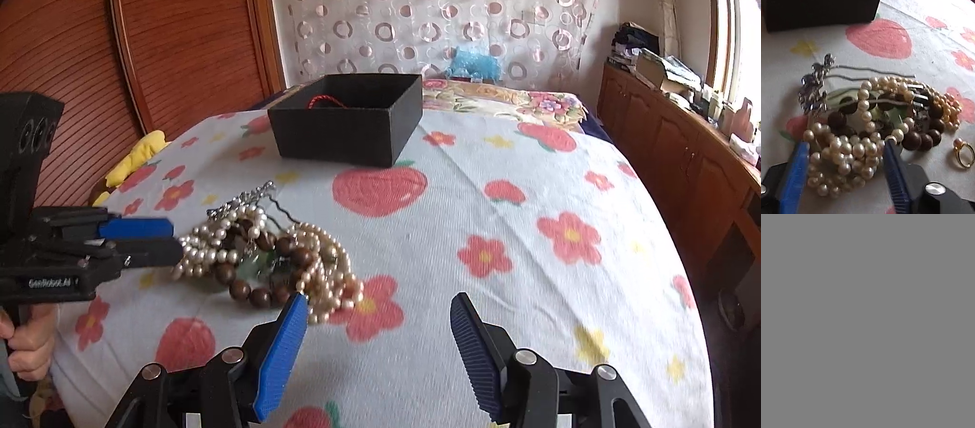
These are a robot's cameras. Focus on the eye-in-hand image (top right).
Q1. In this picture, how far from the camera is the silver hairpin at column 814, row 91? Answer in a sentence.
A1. I'd say 16.1 centimetres.

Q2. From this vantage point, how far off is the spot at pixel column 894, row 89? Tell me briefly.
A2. Roughly 16.3 centimetres from the viewpoint.

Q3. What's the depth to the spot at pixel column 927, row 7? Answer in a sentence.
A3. The depth is 32.9 centimetres.

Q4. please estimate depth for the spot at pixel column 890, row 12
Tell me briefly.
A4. Close to 28.9 centimetres.

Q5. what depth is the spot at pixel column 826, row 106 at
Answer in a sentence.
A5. It's 16.1 centimetres away.

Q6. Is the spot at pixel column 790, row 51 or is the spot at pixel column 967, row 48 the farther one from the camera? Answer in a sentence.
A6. The spot at pixel column 967, row 48 lies farther out.

